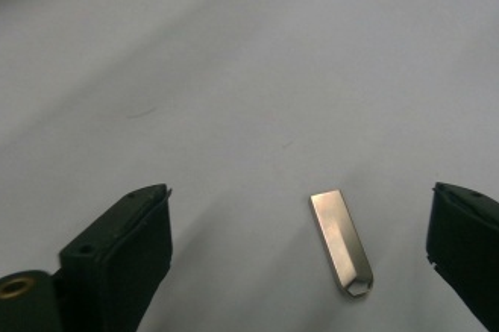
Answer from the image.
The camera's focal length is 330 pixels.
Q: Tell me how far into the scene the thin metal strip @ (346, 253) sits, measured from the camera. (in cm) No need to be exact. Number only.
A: 12
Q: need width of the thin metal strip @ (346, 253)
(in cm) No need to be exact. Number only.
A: 1
